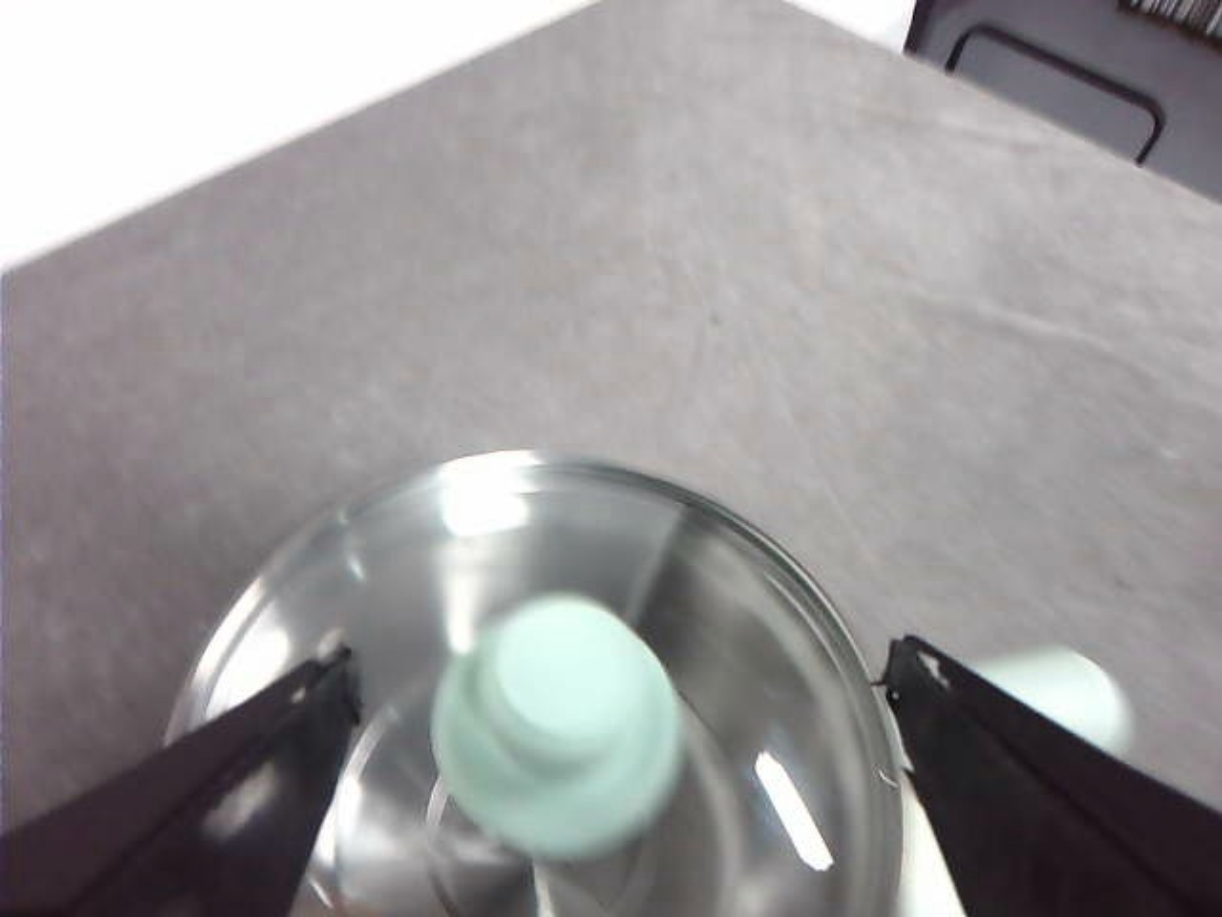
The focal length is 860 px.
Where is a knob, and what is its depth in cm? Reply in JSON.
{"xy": [558, 719], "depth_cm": 15.3}
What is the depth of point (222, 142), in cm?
51.5
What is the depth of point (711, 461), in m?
0.434
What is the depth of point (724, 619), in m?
0.214
